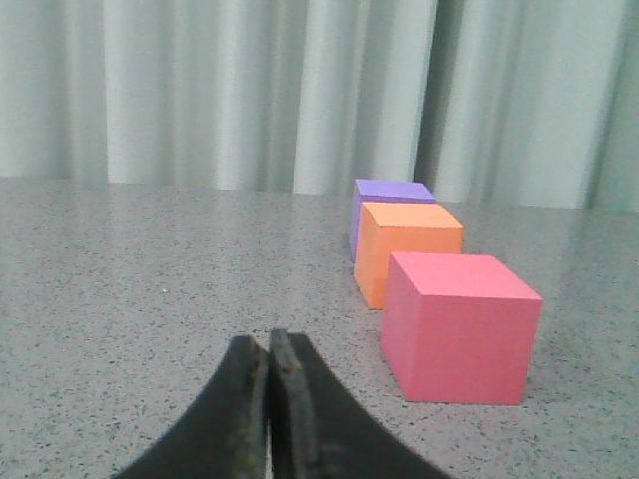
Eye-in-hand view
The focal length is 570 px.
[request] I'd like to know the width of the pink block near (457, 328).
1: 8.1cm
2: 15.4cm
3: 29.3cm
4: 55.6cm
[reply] 1
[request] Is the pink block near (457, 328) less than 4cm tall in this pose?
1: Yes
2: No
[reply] 2
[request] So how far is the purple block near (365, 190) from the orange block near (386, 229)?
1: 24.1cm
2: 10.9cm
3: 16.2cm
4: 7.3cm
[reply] 2
